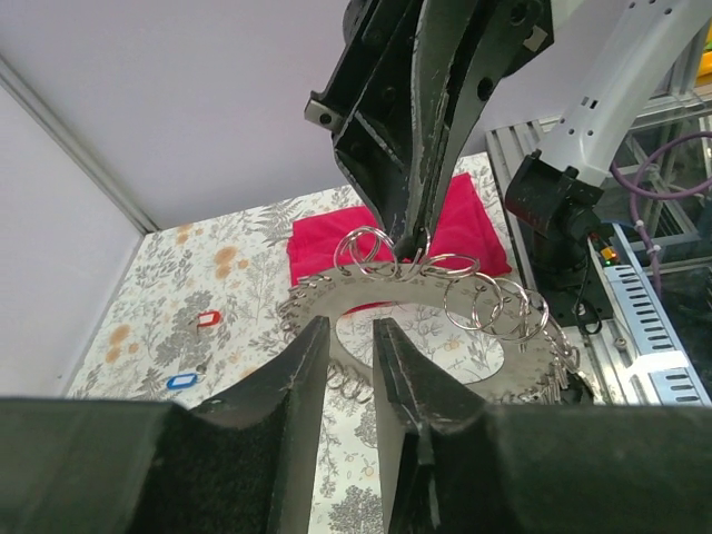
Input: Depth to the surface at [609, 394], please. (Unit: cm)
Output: Its depth is about 43.2 centimeters.
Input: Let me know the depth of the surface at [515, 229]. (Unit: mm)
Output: 605 millimeters.
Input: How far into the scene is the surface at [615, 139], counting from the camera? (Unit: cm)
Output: I'd say 41.6 centimeters.
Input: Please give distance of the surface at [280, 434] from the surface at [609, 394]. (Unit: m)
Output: Roughly 0.464 meters.
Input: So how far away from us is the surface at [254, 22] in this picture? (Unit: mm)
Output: Maybe 647 millimeters.
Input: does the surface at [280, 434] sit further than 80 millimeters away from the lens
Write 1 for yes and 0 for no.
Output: 0
